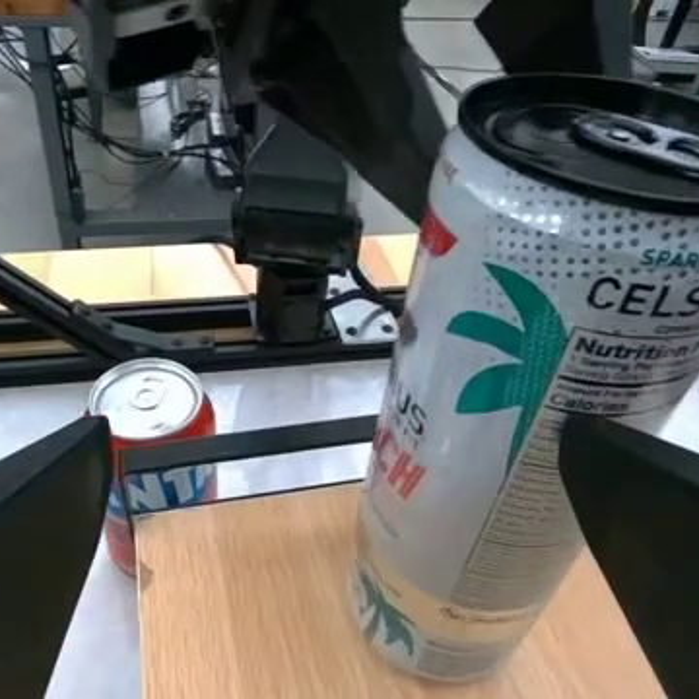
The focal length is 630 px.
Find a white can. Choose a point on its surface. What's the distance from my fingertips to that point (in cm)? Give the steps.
Where the fingertips would meet: at (339, 452), depth ≈ 10.9 cm
White can: at (562, 369), depth ≈ 10.7 cm
Ahead = object depth − fingertip depth = 10.7 − 10.9 = -0.2 cm
Right of the fingertips ≈ 3.8 cm
Down from the fingertips ≈ -1.4 cm
Distance = √(ahead² + right² + down²) = √((-0.2)² + 3.8² + (-1.4)²) = 4.1 cm
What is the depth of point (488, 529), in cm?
13.4
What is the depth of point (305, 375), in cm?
49.9
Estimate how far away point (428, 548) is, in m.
0.14
